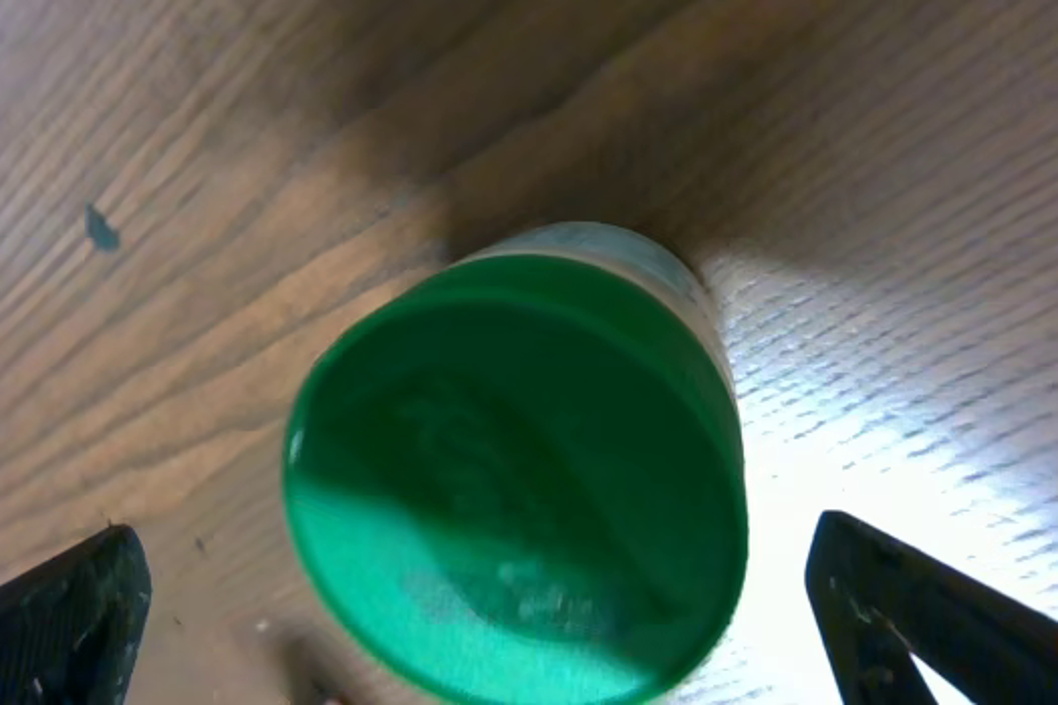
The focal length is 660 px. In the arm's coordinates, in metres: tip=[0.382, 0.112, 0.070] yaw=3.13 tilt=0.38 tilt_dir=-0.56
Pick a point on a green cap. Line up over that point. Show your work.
Green cap: at (514, 476)
Spot straight below the gripper: (464, 579)
Offset right in the image: about 0.008 m
Offset up in the image: about 0.018 m
Image right, in the arm's axes = (cos(yaw), sin(yaw)) = (cos(3.13), sin(3.13)) = (-1.000, 0.012)
Image up, in the arm's axes = (-sin(yaw), cos(yaw)) = (-0.012, -1.000)
Move = offset right * image right + offset up * image up = 0.008 * (-1.000, 0.012) + 0.018 * (-0.012, -1.000) = (-0.008, -0.018) m
Target = tip + move = (0.382, 0.112) + (-0.008, -0.018) = (0.374, 0.094) m
Distance to move = sqrt((-0.008)^2 + (-0.018)^2) = 0.01970 m
Lined up before moving (within 0.02 m)? 0.01970 < 0.02, so yes
